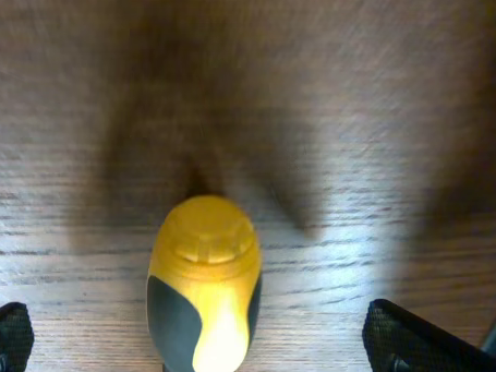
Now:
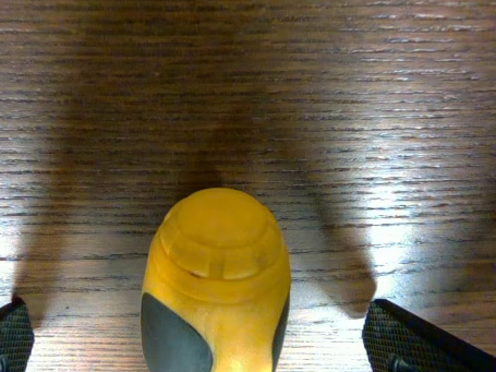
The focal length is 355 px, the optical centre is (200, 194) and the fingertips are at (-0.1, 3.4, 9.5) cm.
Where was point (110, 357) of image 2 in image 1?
[119, 337]
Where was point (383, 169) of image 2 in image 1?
[336, 181]
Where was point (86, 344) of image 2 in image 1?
[99, 326]
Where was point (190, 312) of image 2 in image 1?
[185, 288]
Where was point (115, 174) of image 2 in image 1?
[126, 185]
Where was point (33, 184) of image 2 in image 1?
[62, 194]
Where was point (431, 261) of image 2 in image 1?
[381, 255]
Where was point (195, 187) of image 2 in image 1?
[188, 195]
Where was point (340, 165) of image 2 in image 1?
[303, 178]
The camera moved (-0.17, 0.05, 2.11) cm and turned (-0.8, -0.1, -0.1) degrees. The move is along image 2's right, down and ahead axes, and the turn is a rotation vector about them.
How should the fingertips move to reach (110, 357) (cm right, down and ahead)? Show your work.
Same point in image 1: (119, 337)
Lens distortion: small
Corrected for the turn = (119, 337) rotated by (0.8, 0.1, 0.1) degrees = (120, 331)
Disparity in y = 331 - 357 = -26 px
Pixels from centre = 331 - 194 = 137 px
Depth = (focal length * move down - pixels from centre * move ahead) / disparity = (355 * 0.05 - 137 * 2.11) / (-26) = (17.75 - 289.07) / (-26) = -271.32 / (-26) = 10.4 cm
Right of the camera = (x - centre x) * depth / focal length = (110 - 200) * 10.4 / 355 = -2.6 cm
Down from the camera = (y - centre y) * depth / focal length = (357 - 194) * 10.4 / 355 = 4.8 cm
Offset = (right, down, depth) - fingertips = (-2.6, 4.8, 10.4) - (-0.1, 3.4, 9.5) = (-2.5, 1.4, 0.9) cm
Between the fingers? maybe
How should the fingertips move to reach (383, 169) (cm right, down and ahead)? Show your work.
Same point in image 1: (336, 181)
Lens distortion: small
Corrected for the turn = (336, 181) rotated by (0.8, 0.1, 0.1) degrees = (337, 176)
Disparity in x = 337 - 383 = -46 px
Pixels from centre = 337 - 200 = 137 px
Depth = (focal length * move right - pixels from centre * move ahead) / disparity = (355 * (-0.17) - 137 * 2.11) / (-46) = (-60.35 - 289.07) / (-46) = -349.42 / (-46) = 7.6 cm
Right of the camera = (x - centre x) * depth / focal length = (383 - 200) * 7.6 / 355 = 3.9 cm
Down from the camera = (y - centre y) * depth / focal length = (169 - 194) * 7.6 / 355 = -0.5 cm
Offset = (right, down, depth) - fingertips = (3.9, -0.5, 7.6) - (-0.1, 3.4, 9.5) = (4.0, -3.9, -1.9) cm
Between the fingers? no
